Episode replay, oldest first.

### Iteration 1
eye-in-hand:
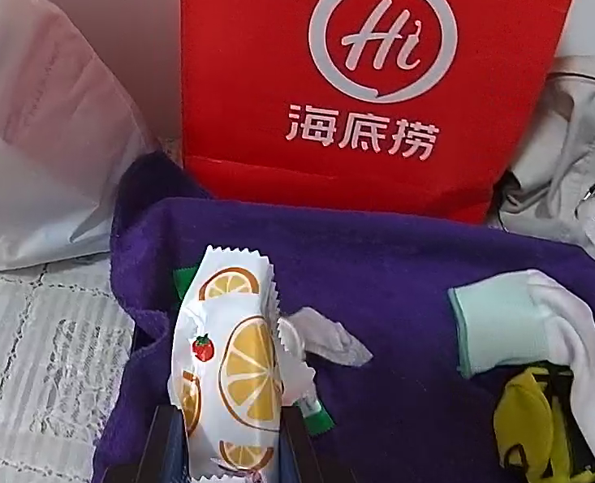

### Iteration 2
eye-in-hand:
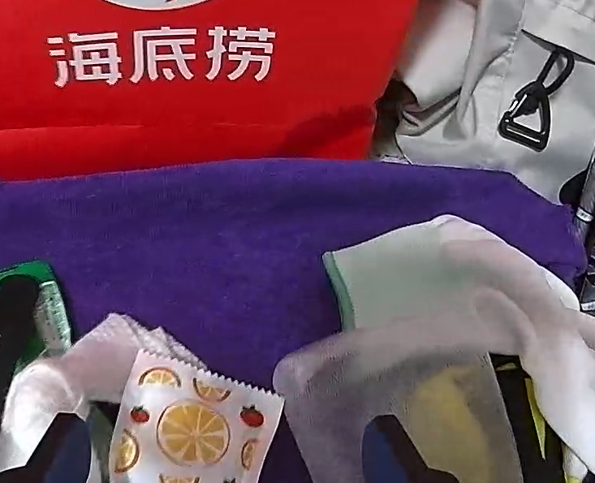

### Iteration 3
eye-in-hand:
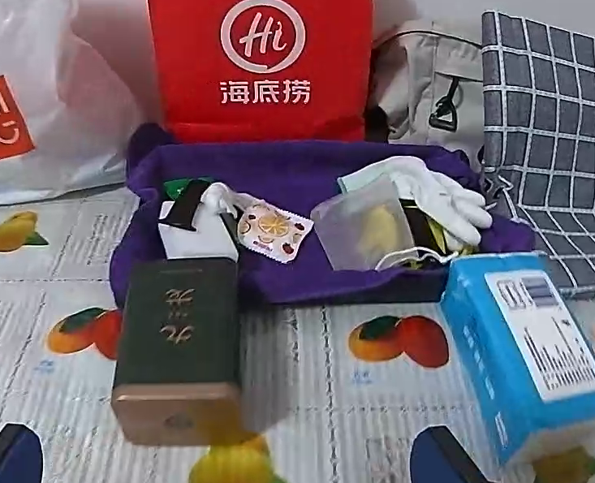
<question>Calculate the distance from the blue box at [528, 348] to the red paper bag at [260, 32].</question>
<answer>38.0 cm</answer>
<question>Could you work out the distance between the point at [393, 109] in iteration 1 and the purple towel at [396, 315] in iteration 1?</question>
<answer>13.0 cm</answer>
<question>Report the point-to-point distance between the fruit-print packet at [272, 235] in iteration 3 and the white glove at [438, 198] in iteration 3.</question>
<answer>15.5 cm</answer>
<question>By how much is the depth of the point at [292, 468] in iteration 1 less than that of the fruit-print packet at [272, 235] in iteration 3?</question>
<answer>37.5 cm</answer>
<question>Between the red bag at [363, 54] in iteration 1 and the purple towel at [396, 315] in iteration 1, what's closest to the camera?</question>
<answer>the red bag</answer>
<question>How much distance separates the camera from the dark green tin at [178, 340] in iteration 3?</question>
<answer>30.2 cm</answer>
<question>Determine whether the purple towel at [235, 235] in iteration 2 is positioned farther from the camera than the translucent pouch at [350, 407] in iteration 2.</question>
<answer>yes</answer>
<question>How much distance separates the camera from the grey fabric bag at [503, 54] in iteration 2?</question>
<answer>25.7 cm</answer>
